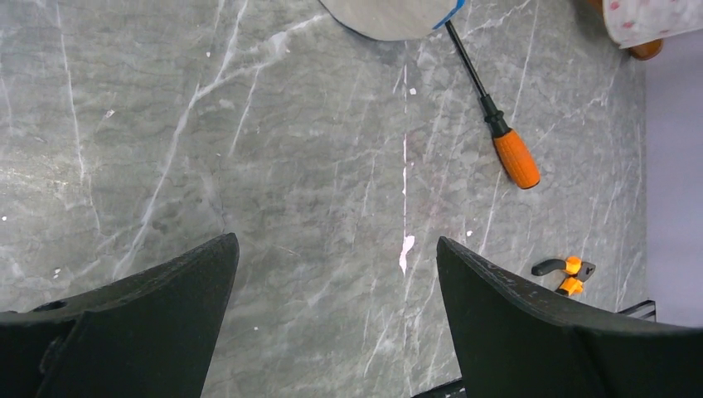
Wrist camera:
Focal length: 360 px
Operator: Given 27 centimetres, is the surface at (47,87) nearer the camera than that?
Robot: yes
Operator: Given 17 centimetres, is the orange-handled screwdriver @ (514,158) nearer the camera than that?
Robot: no
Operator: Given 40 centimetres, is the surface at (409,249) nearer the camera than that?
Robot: yes
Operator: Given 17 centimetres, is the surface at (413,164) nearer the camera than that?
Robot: no
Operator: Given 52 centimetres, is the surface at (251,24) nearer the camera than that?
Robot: yes
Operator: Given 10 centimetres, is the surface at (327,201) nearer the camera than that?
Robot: no
